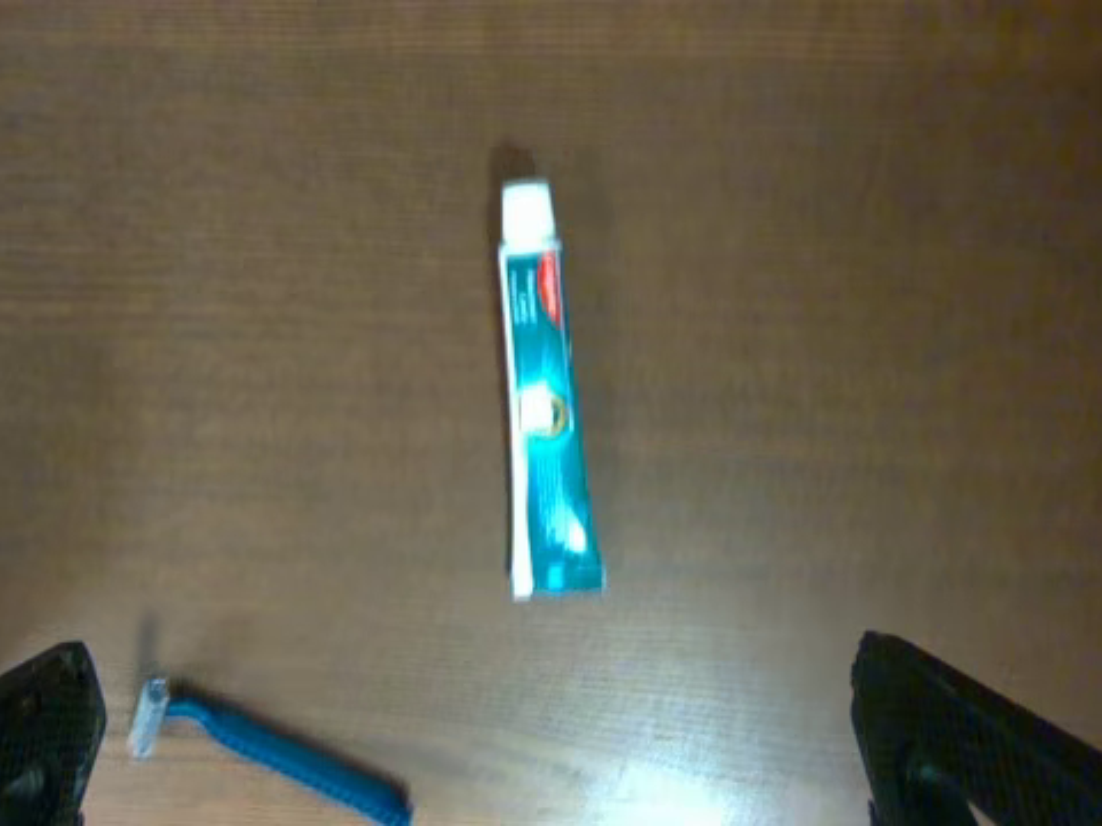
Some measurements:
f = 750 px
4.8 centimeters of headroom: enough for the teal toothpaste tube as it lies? yes
